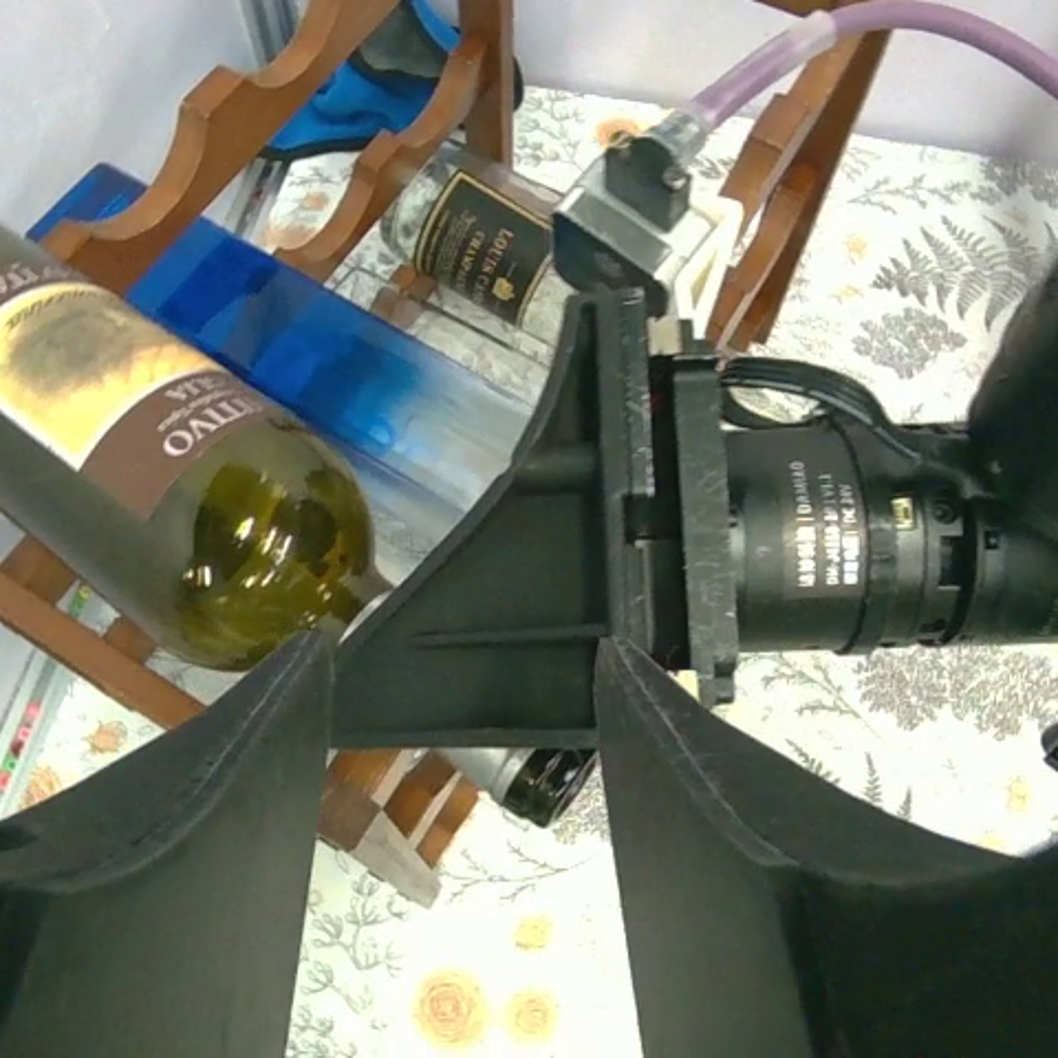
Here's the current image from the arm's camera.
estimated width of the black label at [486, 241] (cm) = 7.8
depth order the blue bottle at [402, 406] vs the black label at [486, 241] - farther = black label
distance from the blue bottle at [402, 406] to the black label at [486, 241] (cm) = 19.4
